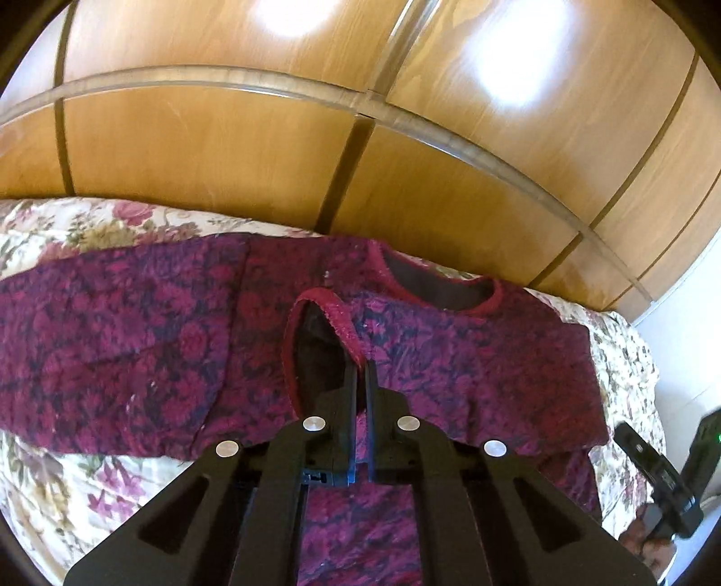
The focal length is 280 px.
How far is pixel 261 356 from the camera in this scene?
15.6cm

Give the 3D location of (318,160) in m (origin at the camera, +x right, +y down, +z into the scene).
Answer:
(-0.040, -0.135, 0.244)

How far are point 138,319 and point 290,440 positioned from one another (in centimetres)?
13.5

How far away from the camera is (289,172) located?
0.25 m

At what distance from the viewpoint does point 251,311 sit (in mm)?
169

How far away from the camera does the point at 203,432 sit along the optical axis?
0.12 meters

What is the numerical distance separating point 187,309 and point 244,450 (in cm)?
11.8

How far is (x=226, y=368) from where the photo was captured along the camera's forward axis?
144 millimetres

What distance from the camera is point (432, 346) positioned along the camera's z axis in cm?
19.5

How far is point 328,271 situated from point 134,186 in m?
0.27

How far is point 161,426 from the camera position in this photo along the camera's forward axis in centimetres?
10.8

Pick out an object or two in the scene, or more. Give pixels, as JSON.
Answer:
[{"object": "cuff", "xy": [329, 316]}, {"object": "bed", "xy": [68, 226]}]

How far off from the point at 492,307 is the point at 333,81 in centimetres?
26.2

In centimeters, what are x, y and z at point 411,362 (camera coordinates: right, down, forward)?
(3.6, 4.4, 18.3)

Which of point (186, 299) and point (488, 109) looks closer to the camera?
point (186, 299)

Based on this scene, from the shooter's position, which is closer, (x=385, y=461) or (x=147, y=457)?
(x=385, y=461)

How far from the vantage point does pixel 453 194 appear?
282 mm
